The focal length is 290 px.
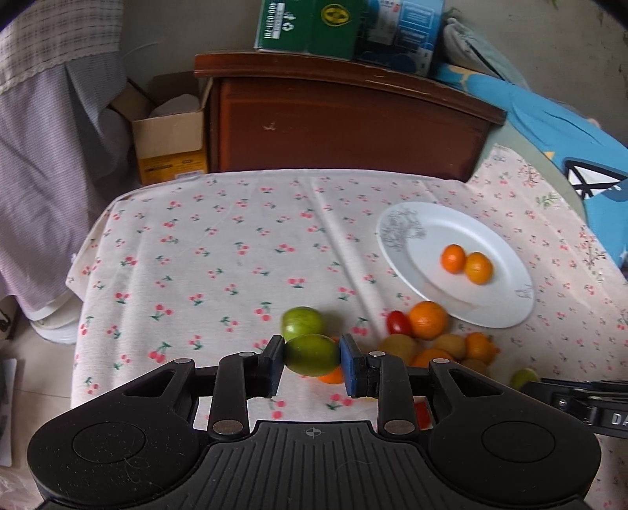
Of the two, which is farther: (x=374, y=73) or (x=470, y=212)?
(x=470, y=212)

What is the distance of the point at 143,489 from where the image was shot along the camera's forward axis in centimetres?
3.6

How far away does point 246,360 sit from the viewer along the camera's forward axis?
10.3cm

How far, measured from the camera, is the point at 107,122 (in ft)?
1.094

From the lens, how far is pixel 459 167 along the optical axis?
1.536 ft

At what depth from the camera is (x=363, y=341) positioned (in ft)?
0.728

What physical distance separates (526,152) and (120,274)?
587mm

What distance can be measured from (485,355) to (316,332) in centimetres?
13.7

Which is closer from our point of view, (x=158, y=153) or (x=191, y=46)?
(x=158, y=153)

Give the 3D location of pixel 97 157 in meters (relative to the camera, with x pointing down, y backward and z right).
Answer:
(-0.184, -0.351, -0.351)

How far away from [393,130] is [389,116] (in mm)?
26

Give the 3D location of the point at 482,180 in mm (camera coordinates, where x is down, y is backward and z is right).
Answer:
(-167, -456, 307)

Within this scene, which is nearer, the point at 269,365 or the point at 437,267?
the point at 269,365

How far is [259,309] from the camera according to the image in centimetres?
23.0

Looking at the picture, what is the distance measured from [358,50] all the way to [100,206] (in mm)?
586

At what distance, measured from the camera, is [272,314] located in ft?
0.752

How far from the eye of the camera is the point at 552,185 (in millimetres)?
330
